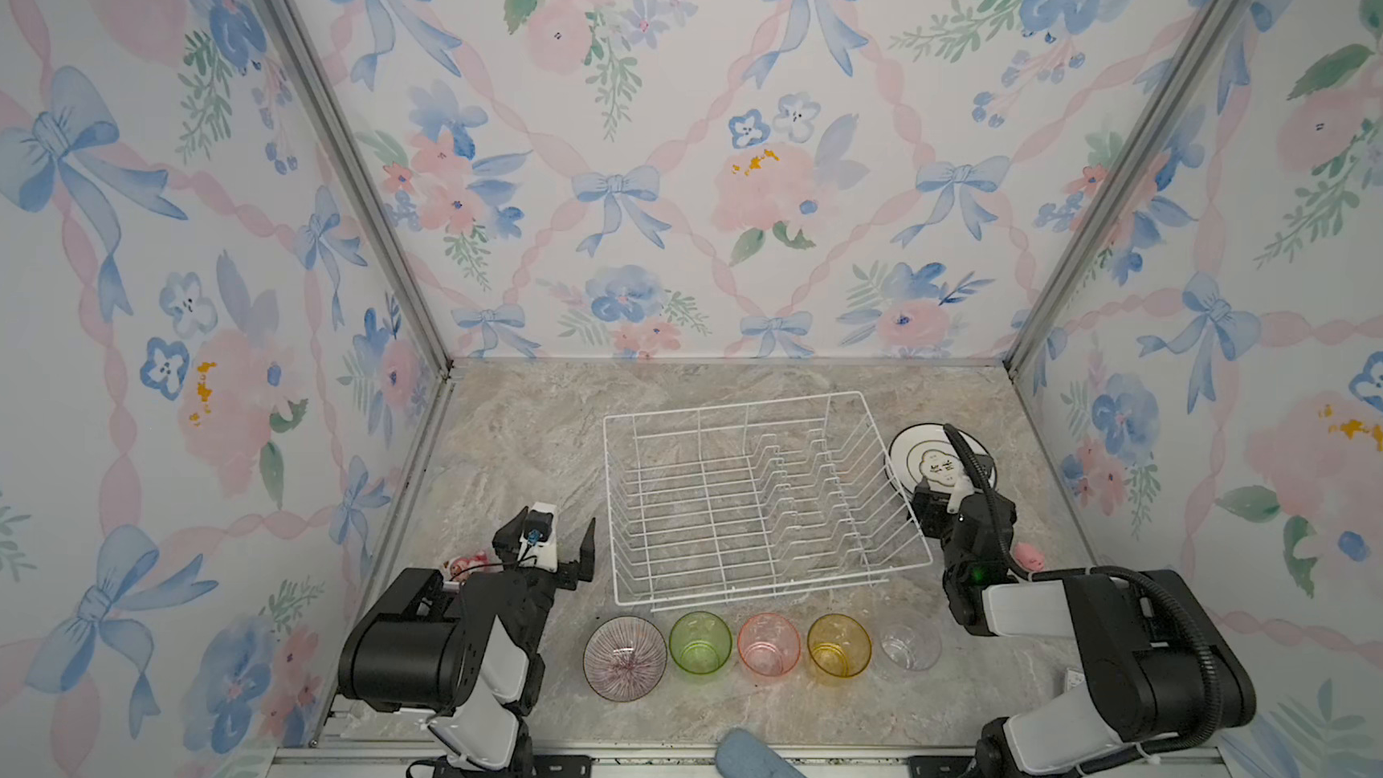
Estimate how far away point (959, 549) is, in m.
0.76
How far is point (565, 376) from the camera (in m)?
1.21
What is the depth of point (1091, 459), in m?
1.04
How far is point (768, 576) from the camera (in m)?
0.93
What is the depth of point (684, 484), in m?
1.05
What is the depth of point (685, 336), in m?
1.22
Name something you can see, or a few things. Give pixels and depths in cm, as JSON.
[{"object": "clear glass cup", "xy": [904, 647], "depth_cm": 86.6}, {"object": "pink plastic cup", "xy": [769, 645], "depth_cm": 86.3}, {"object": "yellow plastic cup", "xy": [839, 645], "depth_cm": 85.8}, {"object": "green plastic cup", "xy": [701, 641], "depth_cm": 86.3}]
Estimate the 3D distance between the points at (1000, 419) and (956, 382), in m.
0.11
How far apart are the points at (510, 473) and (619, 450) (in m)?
0.20
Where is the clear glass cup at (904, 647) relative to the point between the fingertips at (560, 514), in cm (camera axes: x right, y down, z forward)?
50.2, 18.9, -2.0
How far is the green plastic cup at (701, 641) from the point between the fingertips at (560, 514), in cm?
27.7
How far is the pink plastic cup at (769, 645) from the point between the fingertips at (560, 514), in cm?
35.9
